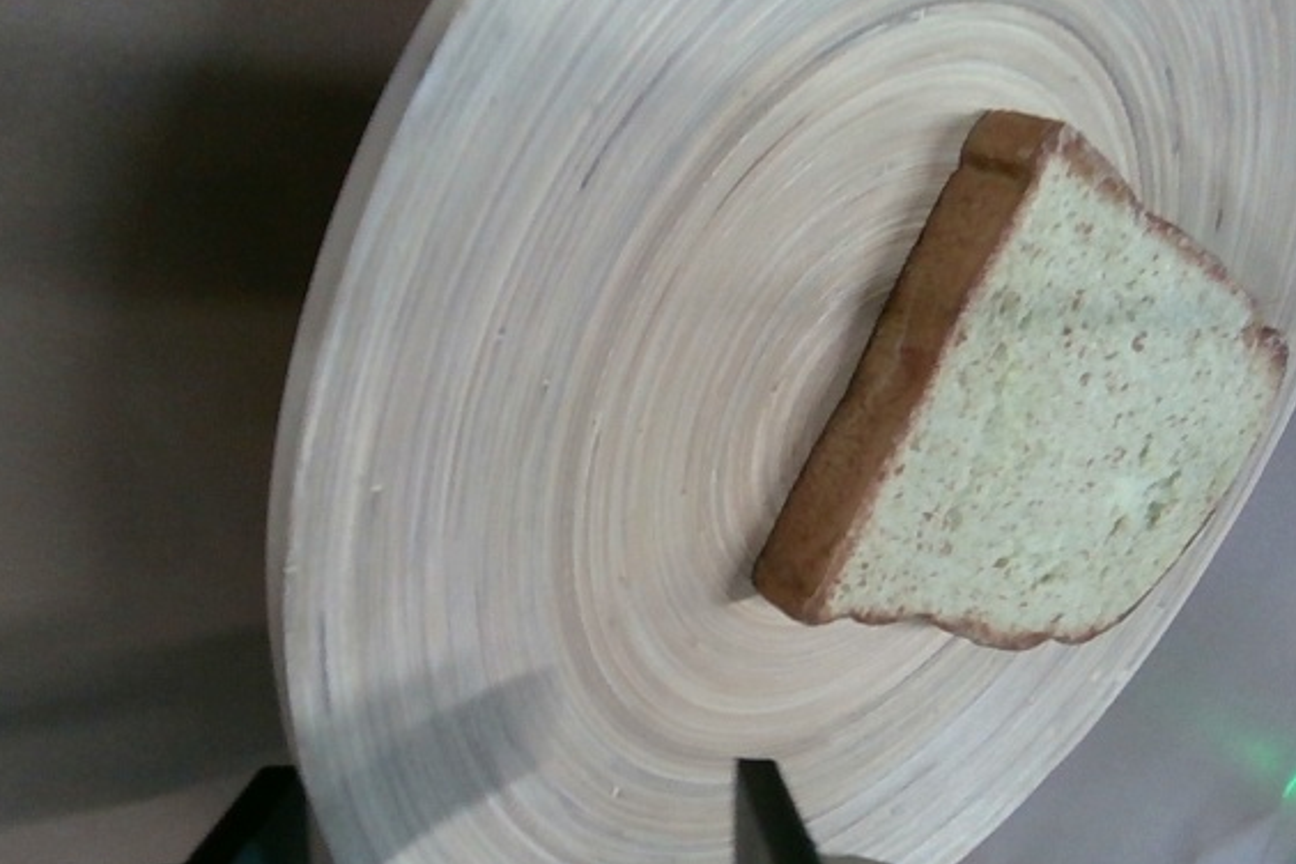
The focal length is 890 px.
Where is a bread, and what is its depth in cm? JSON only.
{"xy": [1055, 407], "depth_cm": 20.7}
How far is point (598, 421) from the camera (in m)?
0.159
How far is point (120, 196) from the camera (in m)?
0.117
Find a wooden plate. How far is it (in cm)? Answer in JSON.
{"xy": [660, 148], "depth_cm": 13.5}
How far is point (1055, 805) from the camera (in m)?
0.442
